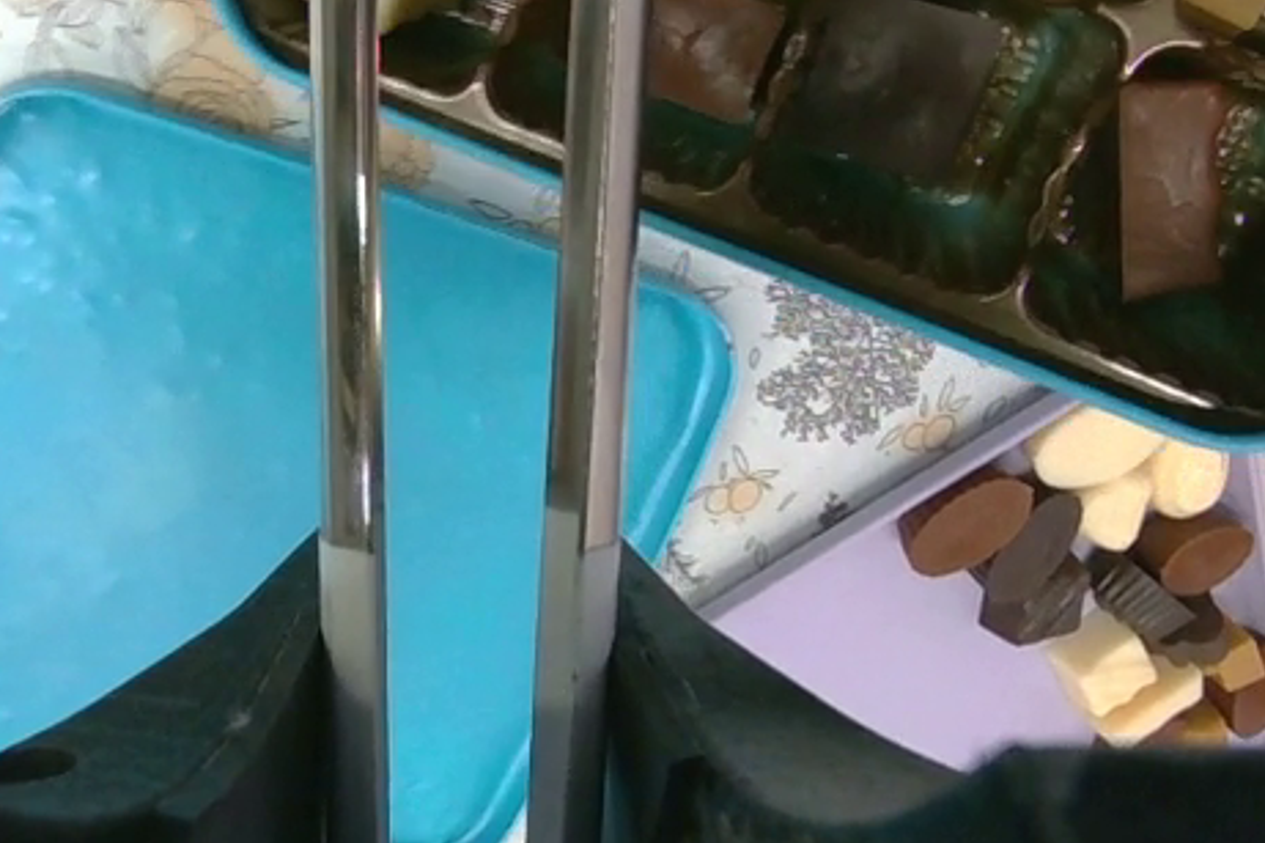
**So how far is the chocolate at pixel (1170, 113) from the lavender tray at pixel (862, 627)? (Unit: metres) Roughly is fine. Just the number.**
0.21

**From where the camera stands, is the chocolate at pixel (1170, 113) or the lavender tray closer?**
chocolate

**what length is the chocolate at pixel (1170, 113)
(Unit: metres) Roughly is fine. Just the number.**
0.03

